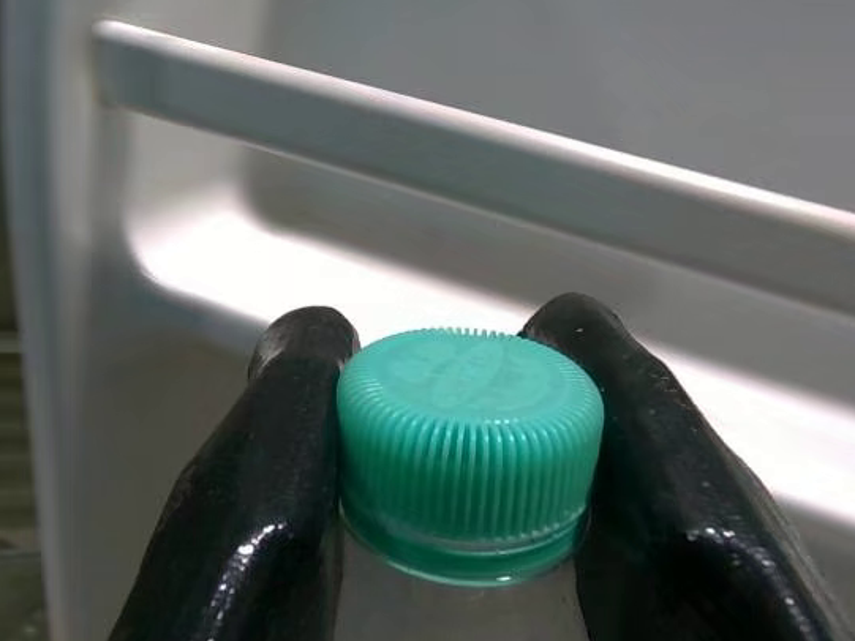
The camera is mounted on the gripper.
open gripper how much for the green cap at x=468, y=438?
0.027 metres

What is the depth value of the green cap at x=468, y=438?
0.061 metres

